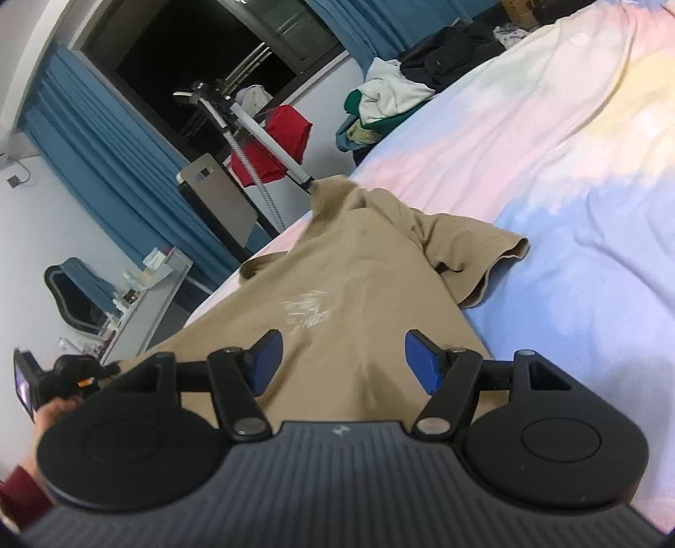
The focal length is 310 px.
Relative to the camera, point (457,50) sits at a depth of 779 millimetres.
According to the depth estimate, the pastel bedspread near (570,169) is 191 millimetres from the camera.
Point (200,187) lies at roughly 996 millimetres from the camera.
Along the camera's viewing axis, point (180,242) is 1907 millimetres out.
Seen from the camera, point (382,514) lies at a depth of 37 millimetres.
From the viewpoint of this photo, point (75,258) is 1493 millimetres away.
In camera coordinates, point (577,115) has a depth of 211 millimetres.
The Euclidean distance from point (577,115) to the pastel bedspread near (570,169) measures 84 millimetres.
